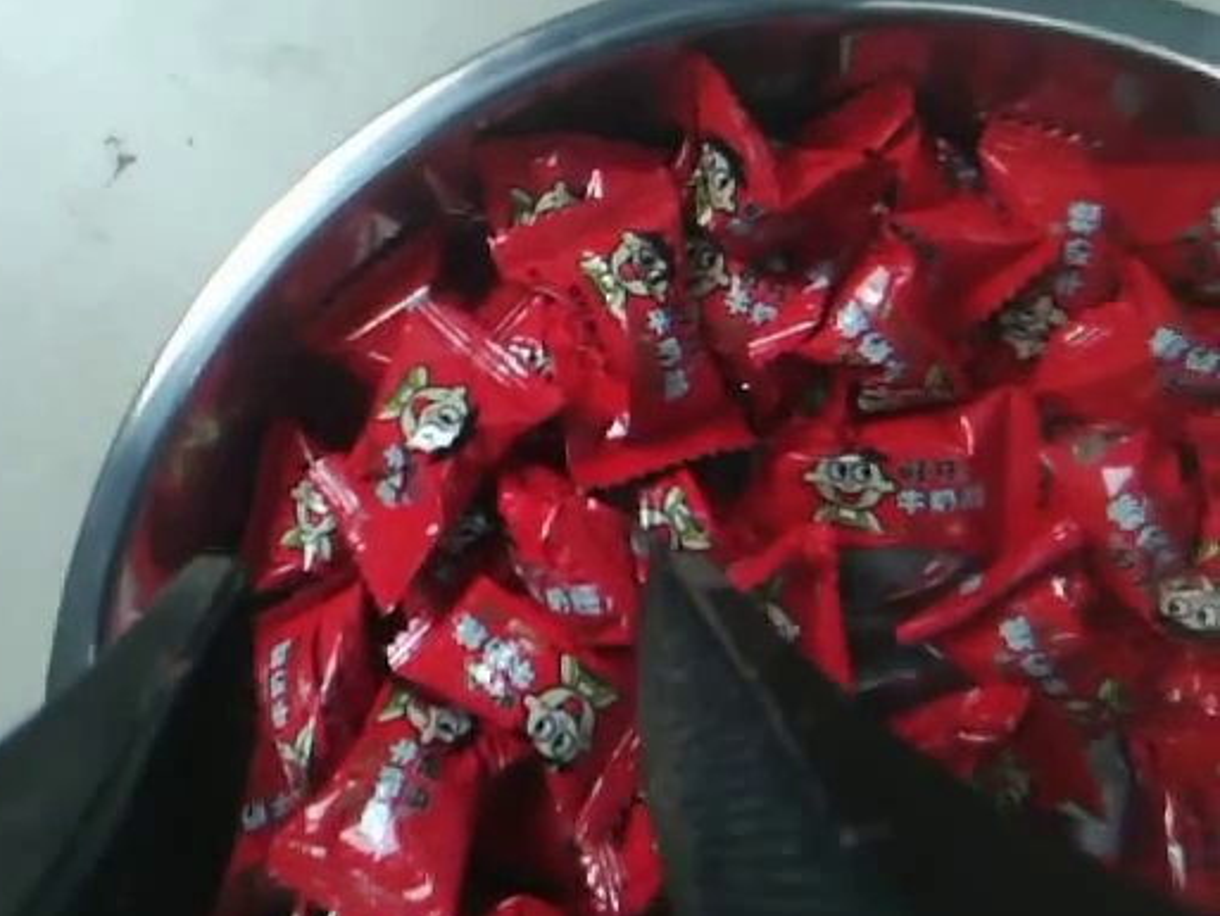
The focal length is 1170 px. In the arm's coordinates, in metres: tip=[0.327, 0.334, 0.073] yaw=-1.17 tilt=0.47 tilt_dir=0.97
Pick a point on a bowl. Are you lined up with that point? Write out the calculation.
Bowl: at (1107, 63)
Going straight down, the gripper lands at: (537, 564)
Gap right in the image ≈ 0.077 m
Gap up in the image ≈ 0.073 m
Image right, in the arm's axes = (cos(yaw), sin(yaw)) = (cos(-1.17), sin(-1.17)) = (0.390, -0.921)
Image up, in the arm's axes = (-sin(yaw), cos(yaw)) = (0.921, 0.390)
Move = gap right × image right + gap up × image up = 0.077 × (0.390, -0.921) + 0.073 × (0.921, 0.390) = (0.097, -0.042) m
Goal = tip + move = (0.327, 0.334) + (0.097, -0.042) = (0.424, 0.292) m
Distance to move = √(0.097² + (-0.042)²) = 0.106 m
Lined up (within 0.02 m)? 0.106 ≥ 0.02, so no
